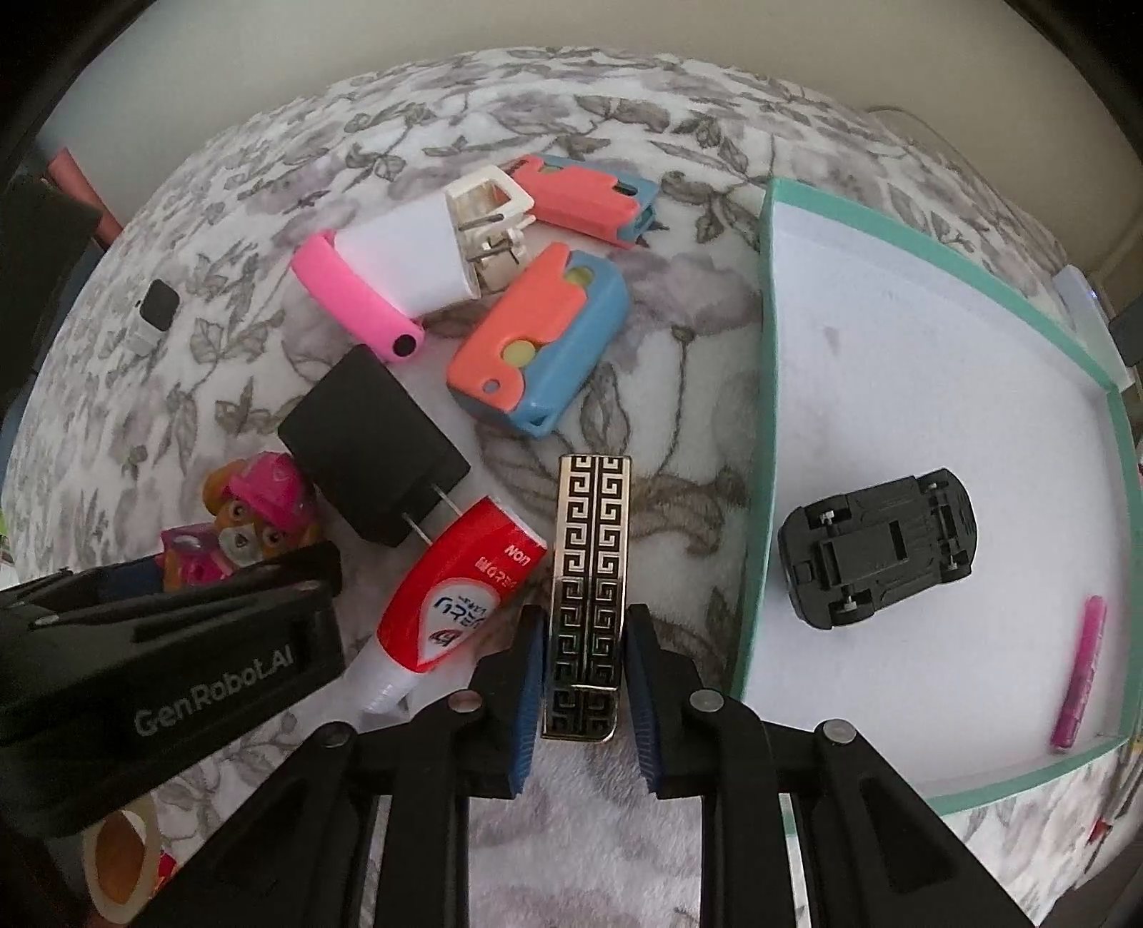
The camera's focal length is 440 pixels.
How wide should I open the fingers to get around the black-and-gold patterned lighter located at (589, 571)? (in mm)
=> My estimate is 20 millimetres.
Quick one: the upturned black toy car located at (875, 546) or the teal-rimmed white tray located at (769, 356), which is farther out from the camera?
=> The teal-rimmed white tray, by depth.
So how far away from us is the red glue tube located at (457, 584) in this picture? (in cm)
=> About 10.7 centimetres.
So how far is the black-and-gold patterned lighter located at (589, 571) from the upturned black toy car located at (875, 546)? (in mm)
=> ~78 millimetres
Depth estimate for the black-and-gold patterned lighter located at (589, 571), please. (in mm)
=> It's roughly 116 millimetres from the lens.
